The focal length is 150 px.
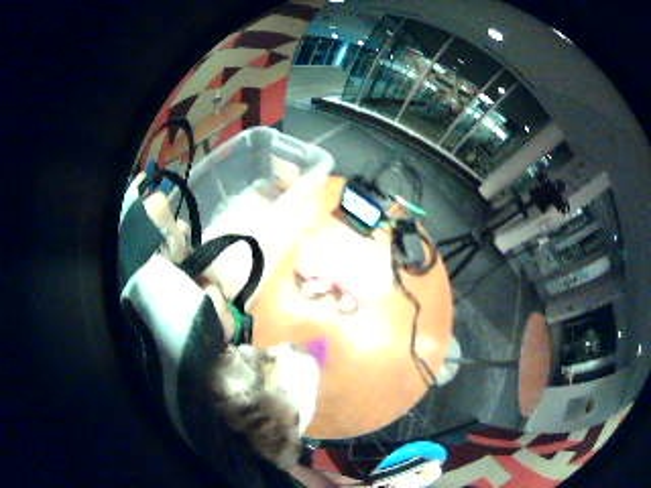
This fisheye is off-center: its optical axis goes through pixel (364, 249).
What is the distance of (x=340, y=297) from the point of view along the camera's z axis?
36.1 centimetres

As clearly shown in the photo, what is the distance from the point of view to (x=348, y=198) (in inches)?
16.65

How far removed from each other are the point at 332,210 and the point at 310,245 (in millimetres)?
137

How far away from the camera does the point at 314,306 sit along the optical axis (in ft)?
1.104

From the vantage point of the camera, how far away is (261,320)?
0.287 metres

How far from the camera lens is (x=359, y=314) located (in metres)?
0.355

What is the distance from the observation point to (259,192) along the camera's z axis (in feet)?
1.307

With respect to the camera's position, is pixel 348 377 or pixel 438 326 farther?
pixel 438 326

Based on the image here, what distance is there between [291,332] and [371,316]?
19.0 cm

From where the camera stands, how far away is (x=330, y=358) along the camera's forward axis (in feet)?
0.957

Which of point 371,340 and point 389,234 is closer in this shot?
point 371,340

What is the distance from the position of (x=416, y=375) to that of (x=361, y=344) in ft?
0.576

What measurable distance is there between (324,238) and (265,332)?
0.281 metres

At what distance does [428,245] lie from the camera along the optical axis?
50.5 centimetres

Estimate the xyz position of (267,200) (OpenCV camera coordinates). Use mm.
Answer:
(-284, -145, 393)

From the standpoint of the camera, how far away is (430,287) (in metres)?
0.439

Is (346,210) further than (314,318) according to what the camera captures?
Yes

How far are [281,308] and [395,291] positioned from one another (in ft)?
0.951

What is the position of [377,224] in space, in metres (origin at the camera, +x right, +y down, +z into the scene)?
(0.039, -0.072, 0.447)

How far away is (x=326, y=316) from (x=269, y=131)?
0.499 m

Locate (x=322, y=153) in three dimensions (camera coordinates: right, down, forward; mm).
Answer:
(-93, -215, 302)
